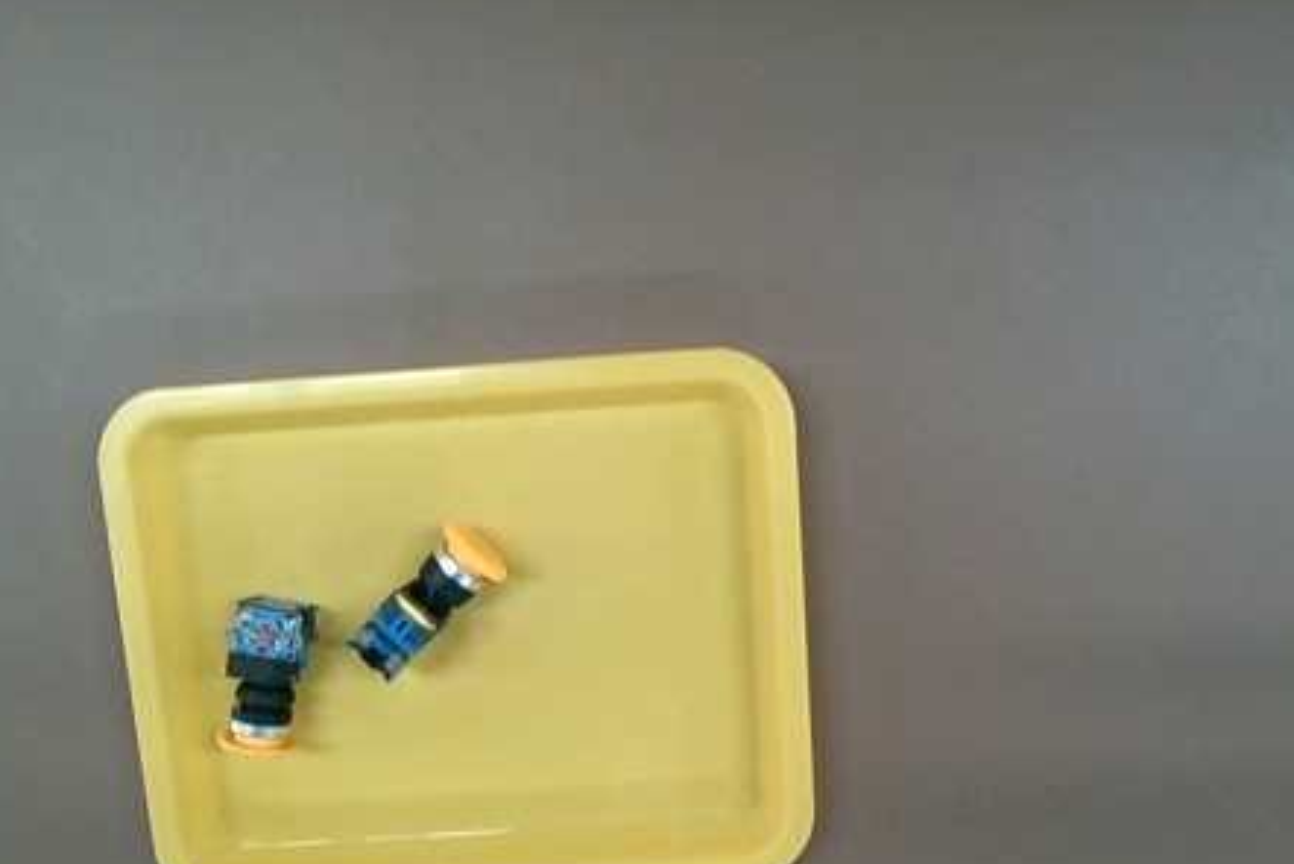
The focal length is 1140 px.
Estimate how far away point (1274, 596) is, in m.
0.57
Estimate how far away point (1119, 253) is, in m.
0.55
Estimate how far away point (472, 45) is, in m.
0.54
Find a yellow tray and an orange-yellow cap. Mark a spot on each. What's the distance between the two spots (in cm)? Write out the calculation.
Yellow tray: at (595, 733), depth ≈ 58.6 cm
Orange-yellow cap: at (466, 543), depth ≈ 54.3 cm
Difference across the image ≈ 11.3 cm
Depth difference = 58.6 - 54.3 = 4.3 cm
Straight-line distance = √(difference across the image² + depth difference²) = √(11.3² + 4.3²) = 12.1 cm
